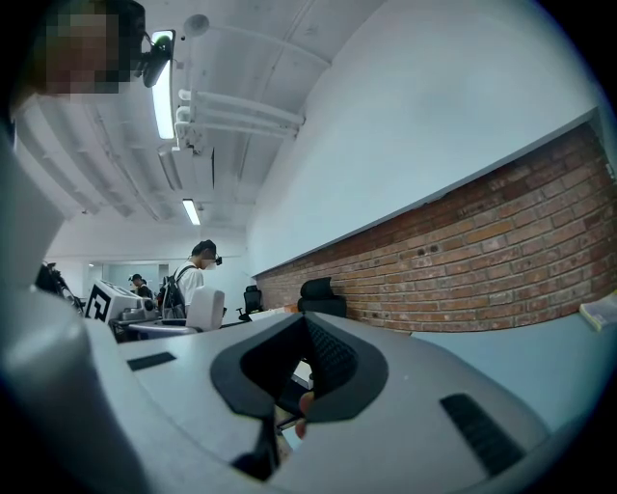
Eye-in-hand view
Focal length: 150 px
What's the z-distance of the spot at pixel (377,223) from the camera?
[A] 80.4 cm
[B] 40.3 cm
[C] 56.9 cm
[A]

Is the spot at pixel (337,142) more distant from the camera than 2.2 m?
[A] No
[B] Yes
[A]

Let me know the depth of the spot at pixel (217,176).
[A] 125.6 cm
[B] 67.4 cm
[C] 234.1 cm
[C]

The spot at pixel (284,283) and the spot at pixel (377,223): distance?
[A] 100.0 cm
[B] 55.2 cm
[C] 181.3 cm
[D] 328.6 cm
[C]

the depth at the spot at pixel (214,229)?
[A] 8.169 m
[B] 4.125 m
[B]

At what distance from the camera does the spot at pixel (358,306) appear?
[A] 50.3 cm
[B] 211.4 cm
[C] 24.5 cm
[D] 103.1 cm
[D]

